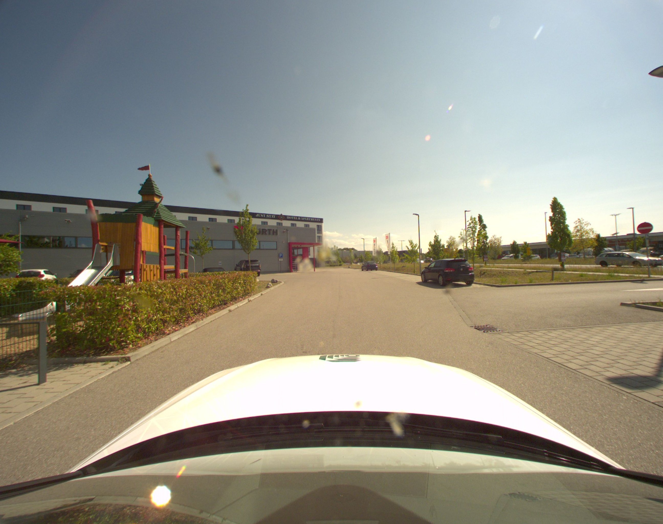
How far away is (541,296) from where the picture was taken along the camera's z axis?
8.87 meters

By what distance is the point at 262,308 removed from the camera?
833cm

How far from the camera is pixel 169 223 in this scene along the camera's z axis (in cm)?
1033

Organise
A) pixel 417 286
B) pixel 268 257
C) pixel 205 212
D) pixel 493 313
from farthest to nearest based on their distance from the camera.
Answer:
pixel 205 212
pixel 268 257
pixel 417 286
pixel 493 313

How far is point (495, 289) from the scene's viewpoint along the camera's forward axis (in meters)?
11.1

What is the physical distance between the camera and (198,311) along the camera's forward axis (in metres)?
6.76

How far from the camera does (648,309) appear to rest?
6.32m

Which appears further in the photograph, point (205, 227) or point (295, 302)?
point (205, 227)

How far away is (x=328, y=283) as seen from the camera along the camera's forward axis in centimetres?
1727

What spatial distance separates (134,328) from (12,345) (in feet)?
9.37

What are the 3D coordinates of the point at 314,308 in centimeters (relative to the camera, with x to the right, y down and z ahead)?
(-71, 154, 808)

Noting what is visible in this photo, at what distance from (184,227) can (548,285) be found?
1718cm

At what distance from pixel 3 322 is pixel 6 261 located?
29.0 feet

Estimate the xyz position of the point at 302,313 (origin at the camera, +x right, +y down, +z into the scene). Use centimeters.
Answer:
(-100, 154, 732)

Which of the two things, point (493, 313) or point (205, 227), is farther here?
point (205, 227)

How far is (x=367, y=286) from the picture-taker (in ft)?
46.3

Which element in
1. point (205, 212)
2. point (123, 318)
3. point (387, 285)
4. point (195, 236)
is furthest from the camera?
point (205, 212)

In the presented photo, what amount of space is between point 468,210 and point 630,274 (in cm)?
1800

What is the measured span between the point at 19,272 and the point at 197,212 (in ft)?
173

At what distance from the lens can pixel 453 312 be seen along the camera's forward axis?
707 centimetres

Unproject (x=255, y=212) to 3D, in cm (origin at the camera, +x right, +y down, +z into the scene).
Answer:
(-2057, -1199, 6312)

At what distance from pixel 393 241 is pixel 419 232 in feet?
66.1

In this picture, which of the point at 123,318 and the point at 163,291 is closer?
the point at 123,318
